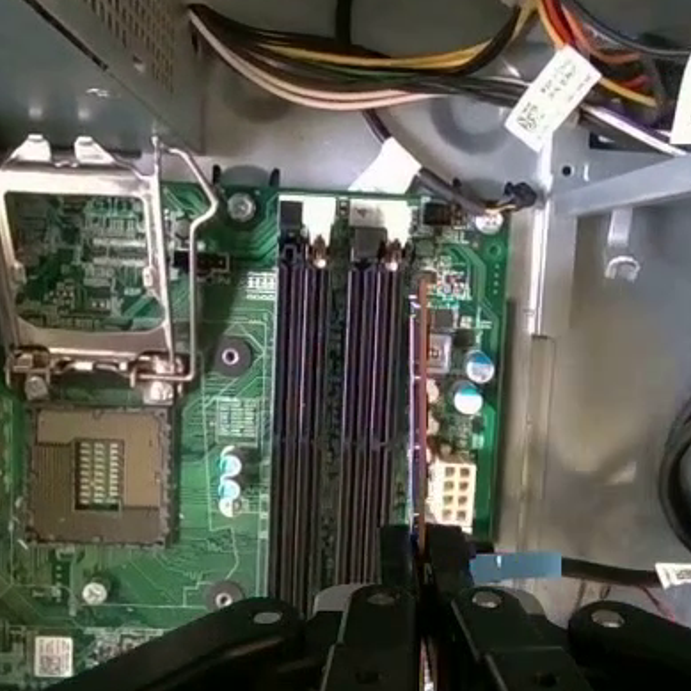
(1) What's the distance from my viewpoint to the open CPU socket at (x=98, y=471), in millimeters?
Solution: Around 206 millimeters.
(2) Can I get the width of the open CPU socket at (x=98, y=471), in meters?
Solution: About 0.038 meters across.
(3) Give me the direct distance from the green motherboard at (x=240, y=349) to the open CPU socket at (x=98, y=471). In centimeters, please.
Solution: ~5.6 centimeters
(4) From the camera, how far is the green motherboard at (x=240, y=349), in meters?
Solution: 0.205 meters from the camera.
